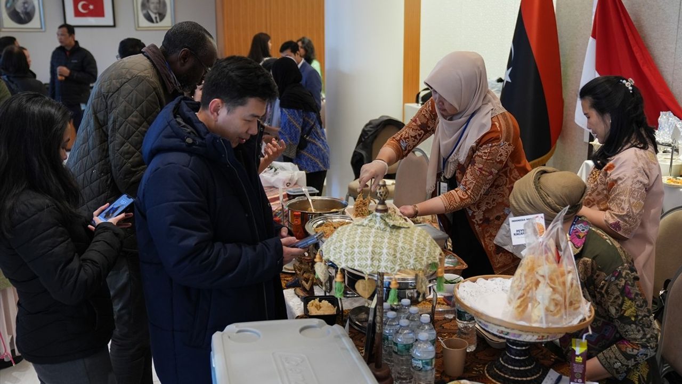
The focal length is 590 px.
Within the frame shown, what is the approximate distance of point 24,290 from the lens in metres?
1.80

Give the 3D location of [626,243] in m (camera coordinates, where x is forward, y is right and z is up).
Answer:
(2.36, 1.15, -0.21)

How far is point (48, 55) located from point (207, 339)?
8.84 metres

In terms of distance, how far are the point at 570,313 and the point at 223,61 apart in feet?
3.58

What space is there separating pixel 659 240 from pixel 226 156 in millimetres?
2047

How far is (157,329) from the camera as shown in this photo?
172cm

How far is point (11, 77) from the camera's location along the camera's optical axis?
6.21 meters

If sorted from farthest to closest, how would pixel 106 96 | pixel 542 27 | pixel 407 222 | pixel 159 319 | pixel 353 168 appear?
pixel 353 168 → pixel 542 27 → pixel 106 96 → pixel 159 319 → pixel 407 222

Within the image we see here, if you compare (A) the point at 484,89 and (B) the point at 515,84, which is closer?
(A) the point at 484,89

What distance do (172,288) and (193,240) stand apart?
24cm

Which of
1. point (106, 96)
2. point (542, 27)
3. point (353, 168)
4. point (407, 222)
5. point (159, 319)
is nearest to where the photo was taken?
point (407, 222)

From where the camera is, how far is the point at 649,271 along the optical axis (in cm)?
238

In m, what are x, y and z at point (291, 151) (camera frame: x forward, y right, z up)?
(4.74, -0.40, 0.32)

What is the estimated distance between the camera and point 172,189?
1.50 m

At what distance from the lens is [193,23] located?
2.28 metres

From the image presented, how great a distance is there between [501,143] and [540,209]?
2.33 ft

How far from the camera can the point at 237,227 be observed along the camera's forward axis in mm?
1643

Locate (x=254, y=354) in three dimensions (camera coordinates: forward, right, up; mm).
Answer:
(1363, -201, -377)

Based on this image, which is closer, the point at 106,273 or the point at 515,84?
the point at 106,273

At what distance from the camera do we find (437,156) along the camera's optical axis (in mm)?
2549

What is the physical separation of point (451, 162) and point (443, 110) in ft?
0.71

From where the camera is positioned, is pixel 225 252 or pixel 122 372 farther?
pixel 122 372

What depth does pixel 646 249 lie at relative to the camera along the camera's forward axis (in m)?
2.37
